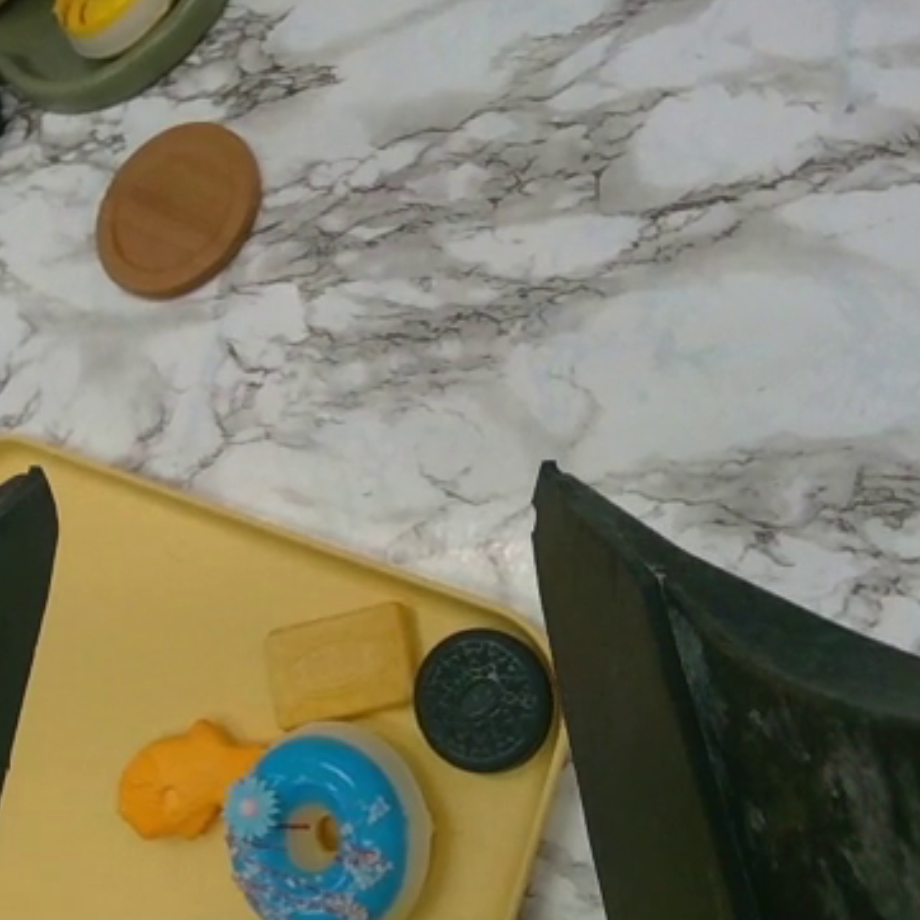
Input: If the camera turned toward the yellow plastic tray seen at (169,593) and badly overshot, from which edge of the view would the yellow plastic tray seen at (169,593) leave, right or left?
[1] right [2] left
Output: 1
Input: Is there more horizontal room between the yellow plastic tray seen at (169,593) and the right edge of the photo than between it and the left edge?
[1] no [2] yes
Output: 2
